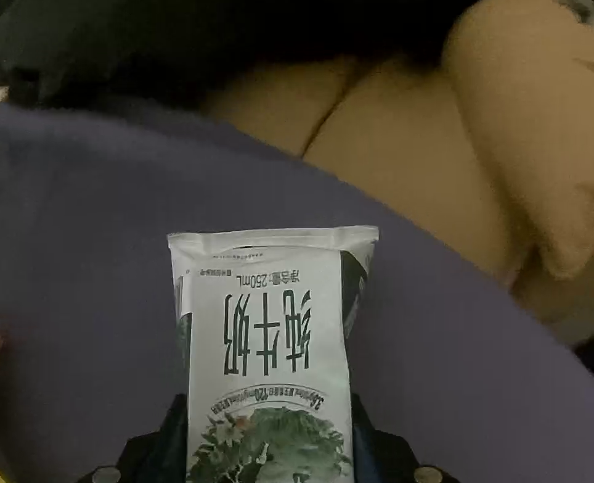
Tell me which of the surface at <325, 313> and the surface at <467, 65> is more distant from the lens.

surface at <467, 65>

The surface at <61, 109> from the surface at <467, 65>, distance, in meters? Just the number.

0.319

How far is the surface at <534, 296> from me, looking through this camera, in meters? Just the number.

0.237

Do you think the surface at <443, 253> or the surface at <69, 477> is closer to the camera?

surface at <69, 477>

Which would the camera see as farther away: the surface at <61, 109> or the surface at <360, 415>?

surface at <61, 109>

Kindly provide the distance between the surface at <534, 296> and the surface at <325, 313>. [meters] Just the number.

0.207

